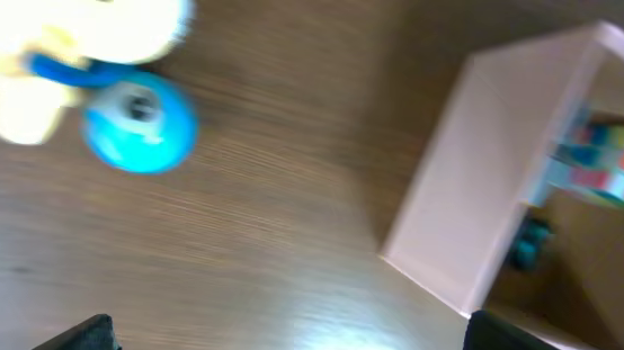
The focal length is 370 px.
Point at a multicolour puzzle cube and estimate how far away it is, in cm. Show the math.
Position in the image: (607, 156)
Edge pixels: (605, 125), (605, 204)
Size in the image = 204 - 125 = 79 px
Real size: about 6.7 cm
Depth = focal length * real size / size in the image = 370 * 6.7 / 79 = 31.4 cm
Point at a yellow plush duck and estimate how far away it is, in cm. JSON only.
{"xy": [119, 32], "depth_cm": 17.0}
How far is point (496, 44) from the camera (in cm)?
30.6
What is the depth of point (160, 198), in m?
0.260
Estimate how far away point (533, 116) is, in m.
0.225
